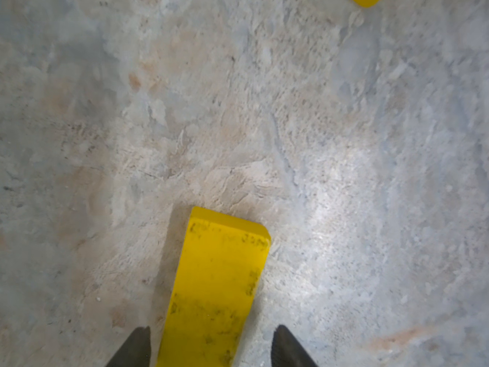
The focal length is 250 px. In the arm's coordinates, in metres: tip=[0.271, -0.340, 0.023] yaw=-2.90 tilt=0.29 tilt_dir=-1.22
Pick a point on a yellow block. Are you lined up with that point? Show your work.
Yellow block: pixel (226, 243)
Spot straight below the gripper: (212, 333)
Gap right in the picture ≈ 0.005 m
Gap up in the picture ≈ 0.036 m
Picture right, in the arm's axes = (cos(yaw), sin(yaw)) = (cos(-2.90), sin(-2.90)) = (-0.971, -0.239)
Picture up, in the arm's axes = (-sin(yaw), cos(yaw)) = (0.239, -0.971)
Move = gap right × picture right + gap up × picture up = 0.005 × (-0.971, -0.239) + 0.036 × (0.239, -0.971) = (0.004, -0.036) m
Goal = tip + move = (0.271, -0.340) + (0.004, -0.036) = (0.275, -0.376) m
Distance to move = √(0.004² + (-0.036)²) = 0.036 m
Lined up (within 0.02 m)? 0.036 ≥ 0.02, so no
